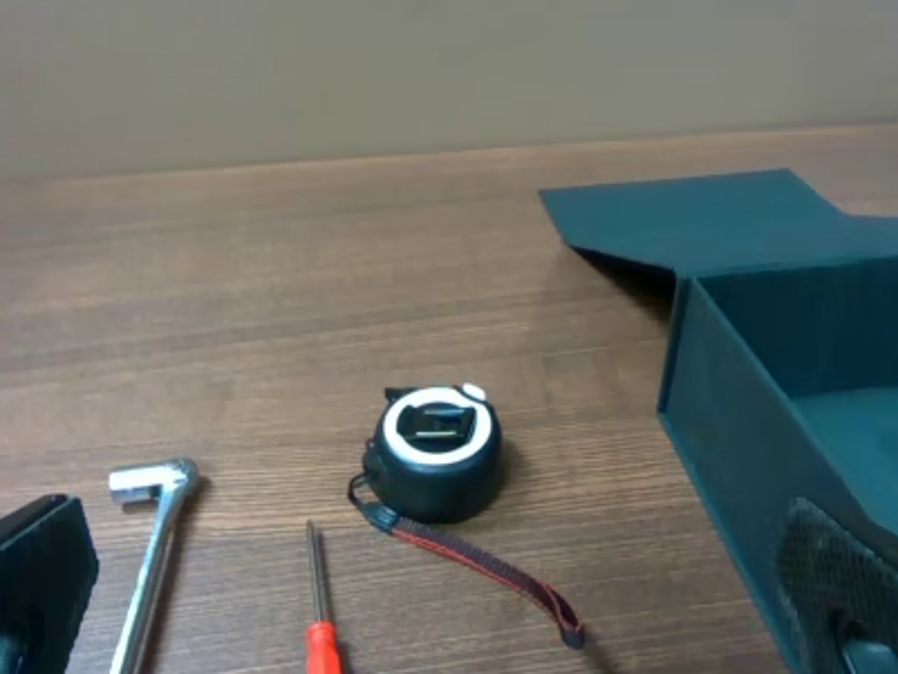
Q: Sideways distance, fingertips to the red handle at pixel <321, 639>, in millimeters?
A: 40 mm left
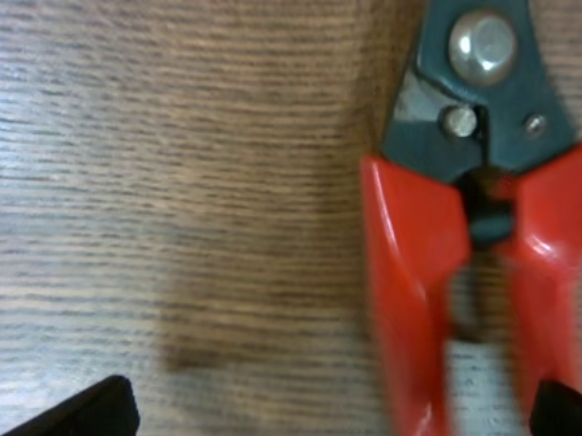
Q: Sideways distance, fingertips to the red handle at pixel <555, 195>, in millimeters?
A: 44 mm right
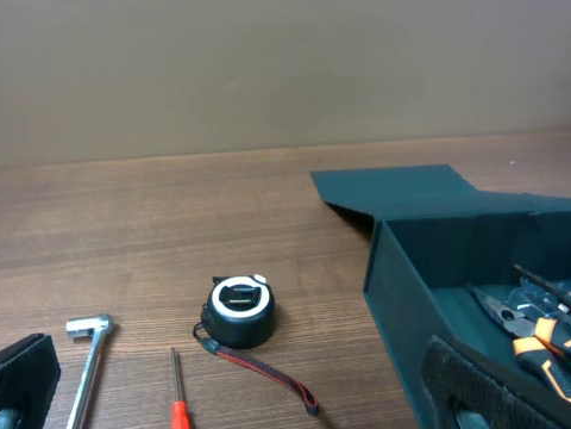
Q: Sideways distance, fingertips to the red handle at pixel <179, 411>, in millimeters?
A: 40 mm left
